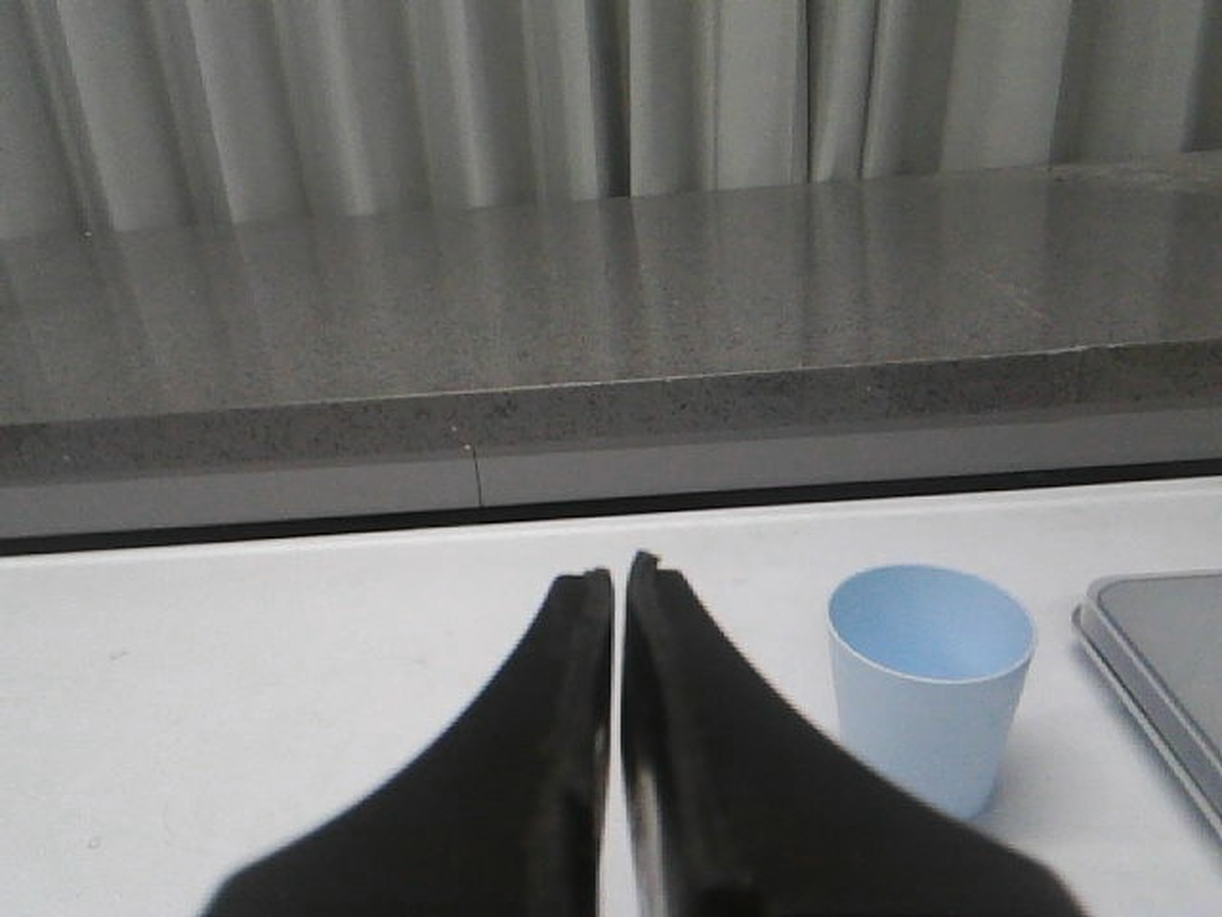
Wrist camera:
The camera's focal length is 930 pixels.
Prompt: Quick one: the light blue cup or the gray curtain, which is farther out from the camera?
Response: The gray curtain

